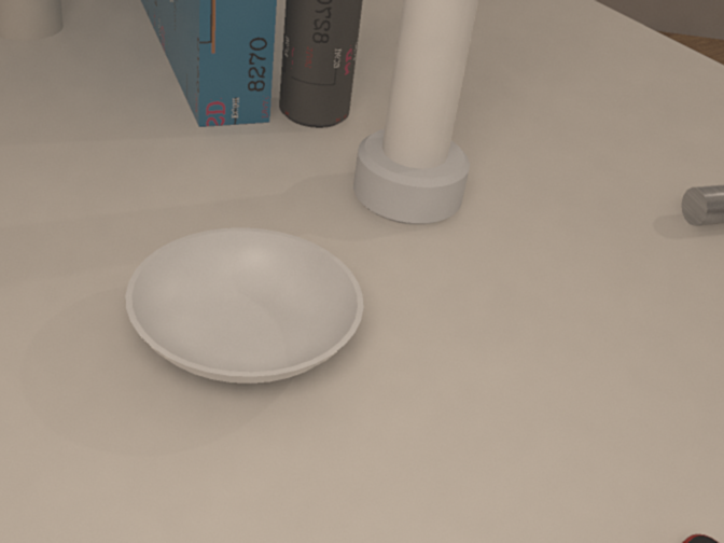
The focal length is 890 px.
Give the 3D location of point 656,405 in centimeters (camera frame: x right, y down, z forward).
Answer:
(15.5, 7.0, 46.3)

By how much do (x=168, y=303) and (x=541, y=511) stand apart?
0.215 metres

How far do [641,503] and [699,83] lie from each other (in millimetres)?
528

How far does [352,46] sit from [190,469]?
346 mm

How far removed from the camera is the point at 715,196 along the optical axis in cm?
59.8

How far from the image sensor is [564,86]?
2.536 ft

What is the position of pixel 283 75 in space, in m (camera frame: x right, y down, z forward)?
(-0.056, -0.141, 0.646)

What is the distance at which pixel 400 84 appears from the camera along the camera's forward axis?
1.758 ft

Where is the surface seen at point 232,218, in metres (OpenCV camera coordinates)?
(-0.080, -0.033, 0.555)

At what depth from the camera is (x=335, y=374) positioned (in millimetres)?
455

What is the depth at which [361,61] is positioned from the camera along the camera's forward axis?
2.501 feet

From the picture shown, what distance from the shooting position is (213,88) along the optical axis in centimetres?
62.5

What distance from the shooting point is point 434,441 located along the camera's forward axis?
1.399 ft

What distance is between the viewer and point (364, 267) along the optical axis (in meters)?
0.530

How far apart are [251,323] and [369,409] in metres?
0.081

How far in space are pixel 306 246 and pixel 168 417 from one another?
0.126 metres

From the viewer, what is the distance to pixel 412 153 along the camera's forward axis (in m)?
0.554
